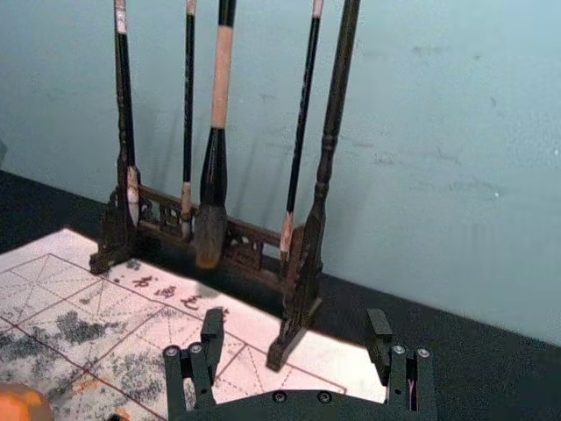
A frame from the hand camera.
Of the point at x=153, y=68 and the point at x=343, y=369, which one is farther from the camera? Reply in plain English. The farther one is the point at x=153, y=68.
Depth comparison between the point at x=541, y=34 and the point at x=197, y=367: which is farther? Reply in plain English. The point at x=541, y=34 is the more distant one.
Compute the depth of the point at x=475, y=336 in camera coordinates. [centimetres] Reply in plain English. Maybe 37.4 cm.
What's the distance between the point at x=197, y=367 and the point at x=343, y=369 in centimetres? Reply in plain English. About 22.5 cm.
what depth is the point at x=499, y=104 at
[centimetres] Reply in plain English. Looks like 34.1 cm.
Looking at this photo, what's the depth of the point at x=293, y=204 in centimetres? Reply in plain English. 29.9 cm, roughly.
